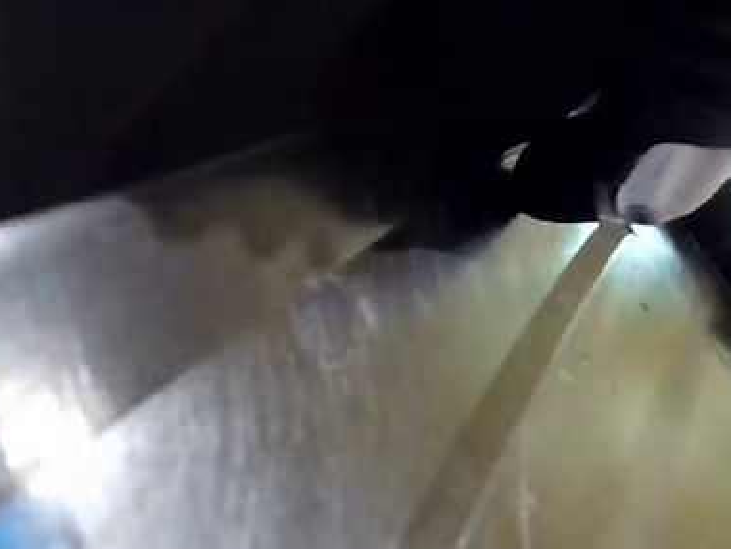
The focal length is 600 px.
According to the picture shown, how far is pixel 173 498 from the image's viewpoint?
8.4cm

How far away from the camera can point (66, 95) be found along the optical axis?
96 mm

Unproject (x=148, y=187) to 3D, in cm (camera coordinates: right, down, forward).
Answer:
(-3.9, -1.6, 10.4)

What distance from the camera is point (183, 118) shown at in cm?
11.3

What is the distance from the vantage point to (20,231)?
0.296ft

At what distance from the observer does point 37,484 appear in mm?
75

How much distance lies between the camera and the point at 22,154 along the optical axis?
0.09 meters

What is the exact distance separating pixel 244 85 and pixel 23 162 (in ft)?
0.17

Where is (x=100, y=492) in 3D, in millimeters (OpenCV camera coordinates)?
(-37, 31, 79)

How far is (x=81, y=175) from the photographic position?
97mm

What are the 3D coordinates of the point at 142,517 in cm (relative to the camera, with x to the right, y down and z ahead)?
(-3.1, 3.4, 8.0)

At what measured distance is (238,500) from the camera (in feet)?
0.30

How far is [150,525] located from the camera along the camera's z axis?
0.08 m
